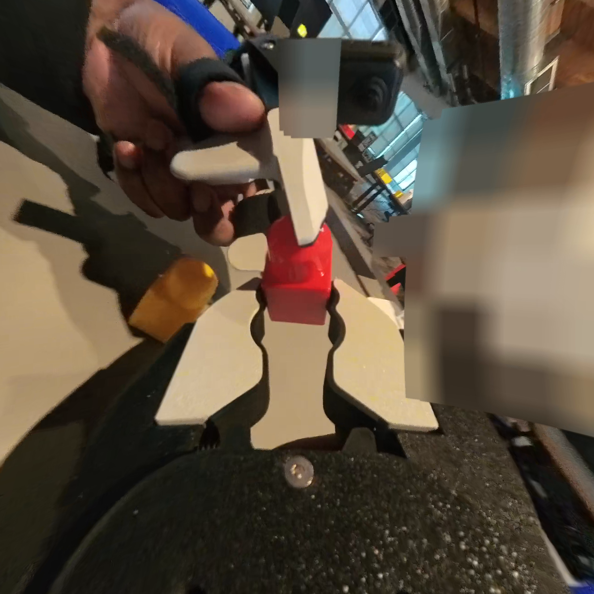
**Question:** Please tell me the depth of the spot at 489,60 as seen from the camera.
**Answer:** 4.17 m.

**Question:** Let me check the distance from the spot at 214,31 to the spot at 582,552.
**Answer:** 2.65 m.

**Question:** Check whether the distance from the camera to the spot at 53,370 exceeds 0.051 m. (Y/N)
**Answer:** Y.

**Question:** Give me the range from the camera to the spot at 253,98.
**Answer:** 0.10 m.

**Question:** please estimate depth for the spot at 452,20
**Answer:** 4.25 m.

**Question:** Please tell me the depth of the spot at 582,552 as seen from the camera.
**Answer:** 1.34 m.

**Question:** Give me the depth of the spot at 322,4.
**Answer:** 4.38 m.

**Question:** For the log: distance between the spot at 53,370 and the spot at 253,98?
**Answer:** 0.16 m.

